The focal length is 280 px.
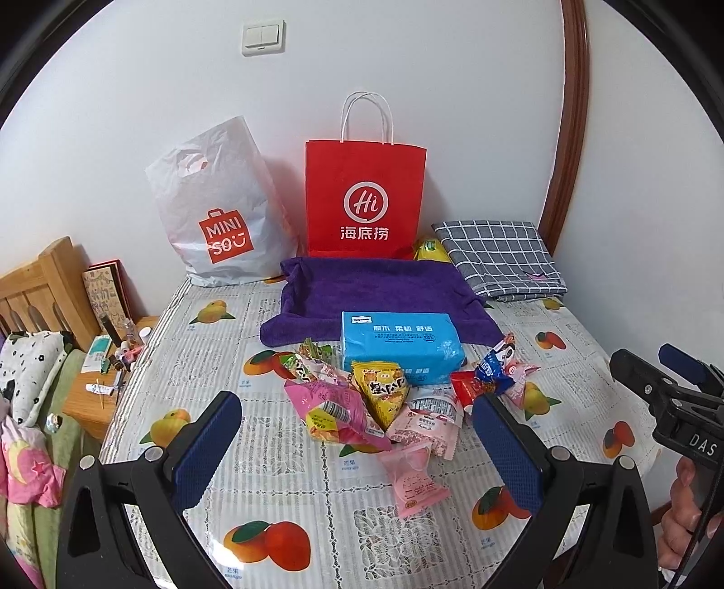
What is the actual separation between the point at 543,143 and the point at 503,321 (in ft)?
1.78

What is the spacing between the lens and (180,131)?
1.374 feet

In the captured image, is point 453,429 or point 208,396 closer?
point 453,429

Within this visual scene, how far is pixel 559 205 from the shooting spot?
612mm

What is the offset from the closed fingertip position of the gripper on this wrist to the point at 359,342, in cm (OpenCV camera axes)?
(0.4, 0.0, 20.4)

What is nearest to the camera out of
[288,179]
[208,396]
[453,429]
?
[453,429]

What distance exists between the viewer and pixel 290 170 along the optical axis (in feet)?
1.75

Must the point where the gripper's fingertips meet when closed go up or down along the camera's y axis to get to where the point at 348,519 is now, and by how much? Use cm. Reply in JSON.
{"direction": "down", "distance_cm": 16.1}

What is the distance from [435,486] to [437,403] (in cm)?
10.5

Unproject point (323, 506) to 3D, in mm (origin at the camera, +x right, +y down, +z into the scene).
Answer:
(-32, 188, 223)

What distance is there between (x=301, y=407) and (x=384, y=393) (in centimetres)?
9.3

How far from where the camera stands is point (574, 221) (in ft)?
1.93

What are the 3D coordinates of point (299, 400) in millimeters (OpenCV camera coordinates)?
(-62, 95, 290)

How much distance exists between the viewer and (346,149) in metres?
0.43

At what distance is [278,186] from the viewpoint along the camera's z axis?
1.804 ft

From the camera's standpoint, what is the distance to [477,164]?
57.1 centimetres

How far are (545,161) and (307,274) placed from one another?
0.73 meters

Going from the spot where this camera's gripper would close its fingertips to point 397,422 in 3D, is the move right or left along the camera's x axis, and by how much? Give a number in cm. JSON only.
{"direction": "right", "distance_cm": 4.8}

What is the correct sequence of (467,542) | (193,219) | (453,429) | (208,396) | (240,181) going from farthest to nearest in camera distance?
(193,219)
(240,181)
(208,396)
(453,429)
(467,542)

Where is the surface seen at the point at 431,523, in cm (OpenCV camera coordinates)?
(7.4, 20.6, 20.9)

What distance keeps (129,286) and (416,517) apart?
89.3cm

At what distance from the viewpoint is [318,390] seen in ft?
0.89

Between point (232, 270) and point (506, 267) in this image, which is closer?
point (232, 270)

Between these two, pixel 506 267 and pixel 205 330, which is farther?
pixel 506 267

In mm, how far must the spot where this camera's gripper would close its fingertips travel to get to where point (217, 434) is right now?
69

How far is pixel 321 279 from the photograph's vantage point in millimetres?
550

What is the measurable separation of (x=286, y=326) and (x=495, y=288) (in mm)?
411
